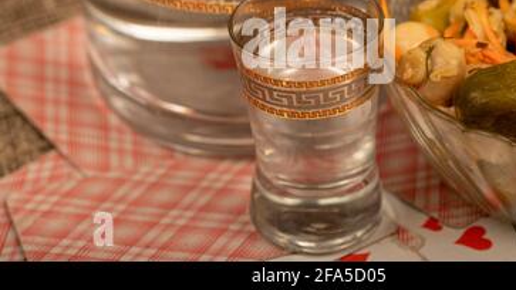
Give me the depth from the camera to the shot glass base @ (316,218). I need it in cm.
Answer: 59.7 centimetres
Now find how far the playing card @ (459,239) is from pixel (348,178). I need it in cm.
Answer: 4.4 centimetres
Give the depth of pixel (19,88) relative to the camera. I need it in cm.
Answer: 68.4 centimetres
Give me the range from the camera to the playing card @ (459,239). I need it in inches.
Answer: 23.8 inches
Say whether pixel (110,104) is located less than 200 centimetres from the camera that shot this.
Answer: Yes
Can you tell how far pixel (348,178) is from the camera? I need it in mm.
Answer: 595 millimetres
